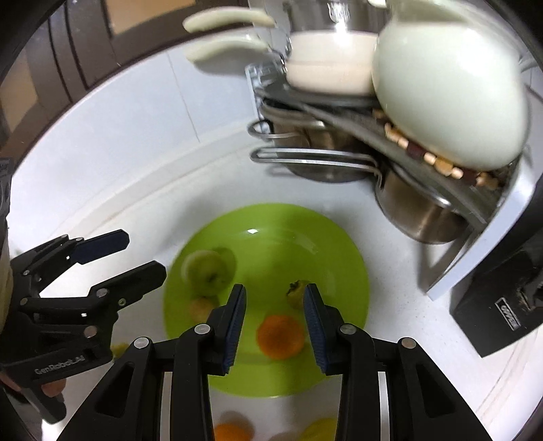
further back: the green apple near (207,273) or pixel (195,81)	pixel (195,81)
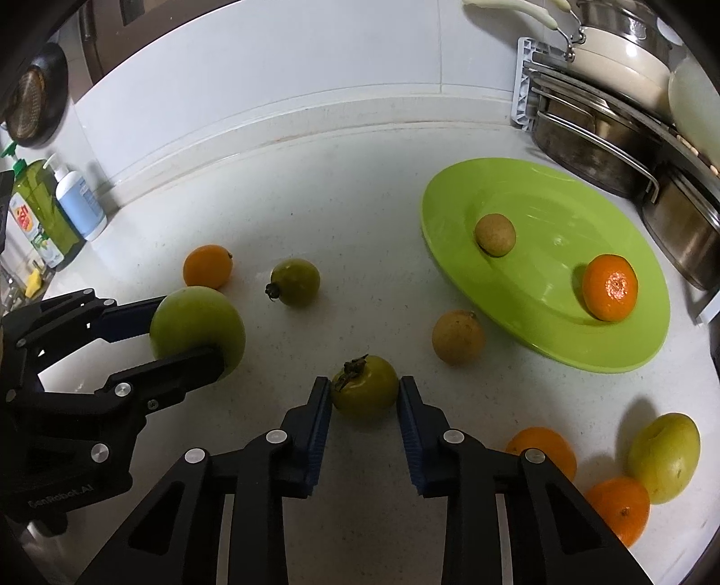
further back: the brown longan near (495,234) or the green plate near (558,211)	green plate
